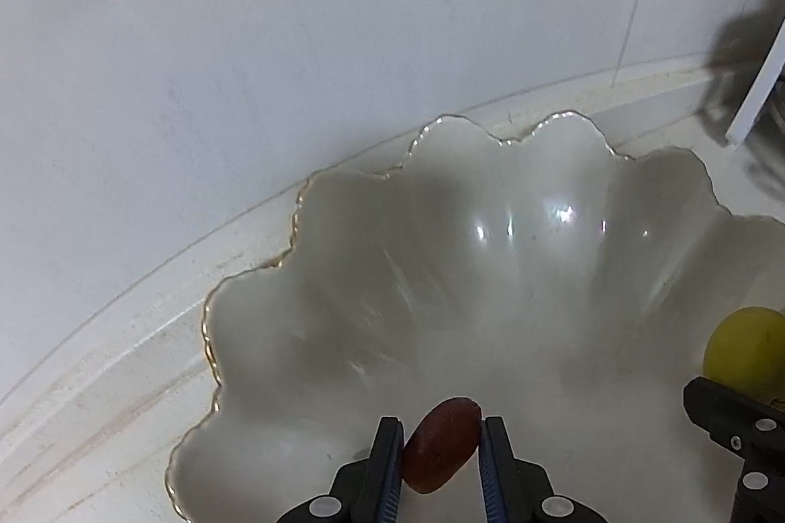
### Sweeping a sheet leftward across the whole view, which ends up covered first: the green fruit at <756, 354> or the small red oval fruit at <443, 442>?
The green fruit.

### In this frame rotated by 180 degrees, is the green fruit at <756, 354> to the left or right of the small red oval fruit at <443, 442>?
Left.

